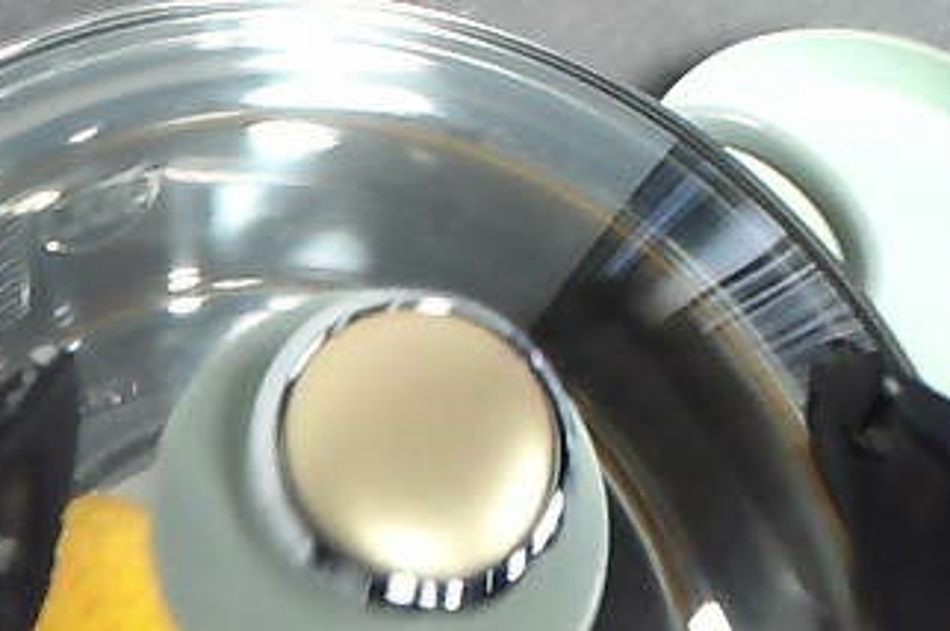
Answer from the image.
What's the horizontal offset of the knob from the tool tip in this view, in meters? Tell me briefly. Around 0.006 m left.
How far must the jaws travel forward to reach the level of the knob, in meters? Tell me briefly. About 0.043 m, forward only.
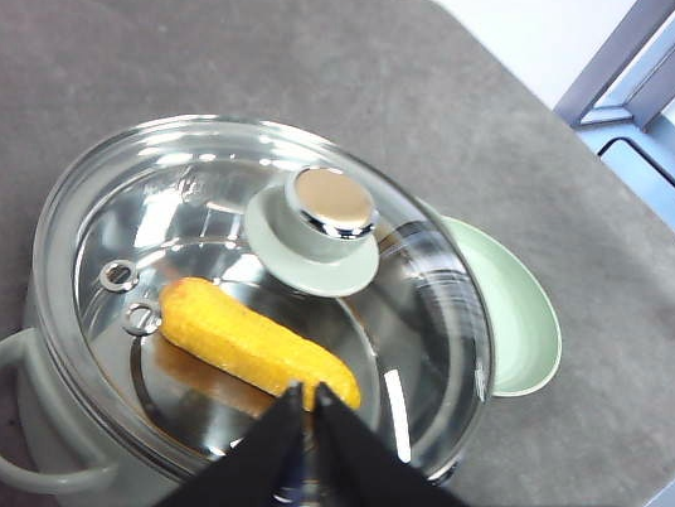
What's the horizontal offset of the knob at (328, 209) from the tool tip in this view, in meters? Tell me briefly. Around 0.007 m right.
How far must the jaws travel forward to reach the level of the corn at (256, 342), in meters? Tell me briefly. About 0.190 m, forward only.
